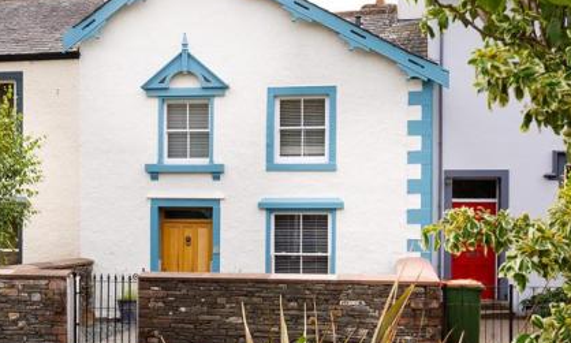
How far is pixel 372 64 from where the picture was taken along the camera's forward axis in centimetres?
1950

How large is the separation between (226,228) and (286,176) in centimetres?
167

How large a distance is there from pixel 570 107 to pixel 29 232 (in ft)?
62.0

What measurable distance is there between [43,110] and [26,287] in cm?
644

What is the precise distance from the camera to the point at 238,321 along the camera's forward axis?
51.6 ft

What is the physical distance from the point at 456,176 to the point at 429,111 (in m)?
2.84

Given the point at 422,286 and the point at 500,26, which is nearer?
the point at 500,26

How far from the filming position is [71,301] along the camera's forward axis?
1625cm

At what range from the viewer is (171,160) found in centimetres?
2027

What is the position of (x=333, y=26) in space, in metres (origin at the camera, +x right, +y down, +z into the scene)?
(0.96, -2.89, 19.45)

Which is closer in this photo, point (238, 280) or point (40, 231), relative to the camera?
point (238, 280)

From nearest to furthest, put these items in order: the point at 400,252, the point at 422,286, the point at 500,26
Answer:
1. the point at 500,26
2. the point at 422,286
3. the point at 400,252

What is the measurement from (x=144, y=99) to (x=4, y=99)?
9.80ft

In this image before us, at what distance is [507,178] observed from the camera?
2125 centimetres

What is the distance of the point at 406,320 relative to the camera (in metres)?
15.1

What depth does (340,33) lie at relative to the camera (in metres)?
19.4

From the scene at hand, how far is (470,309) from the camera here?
1629 cm

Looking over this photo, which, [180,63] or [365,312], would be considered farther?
[180,63]

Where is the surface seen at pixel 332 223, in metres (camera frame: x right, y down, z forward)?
(0.95, 1.05, 19.56)

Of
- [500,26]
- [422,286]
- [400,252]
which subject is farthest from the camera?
[400,252]

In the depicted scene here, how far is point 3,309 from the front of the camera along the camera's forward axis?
16.1 m

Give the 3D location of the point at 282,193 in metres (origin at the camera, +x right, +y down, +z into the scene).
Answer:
(-0.07, 0.45, 19.77)

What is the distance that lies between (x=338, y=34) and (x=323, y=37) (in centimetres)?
35
